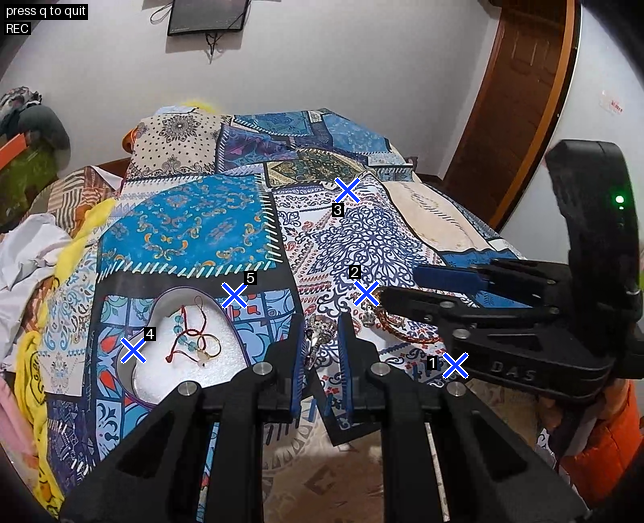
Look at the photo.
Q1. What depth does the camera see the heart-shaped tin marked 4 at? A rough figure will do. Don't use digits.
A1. Thirteen centimetres.

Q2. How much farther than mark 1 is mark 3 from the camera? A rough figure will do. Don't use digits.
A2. Twenty-six centimetres.

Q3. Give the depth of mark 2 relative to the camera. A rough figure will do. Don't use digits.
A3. Twenty centimetres.

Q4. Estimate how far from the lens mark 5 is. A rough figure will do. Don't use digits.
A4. Twenty-two centimetres.

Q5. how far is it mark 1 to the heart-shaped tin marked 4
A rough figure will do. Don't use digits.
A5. Twenty centimetres.

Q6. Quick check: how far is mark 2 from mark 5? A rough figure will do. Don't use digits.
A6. Twelve centimetres.

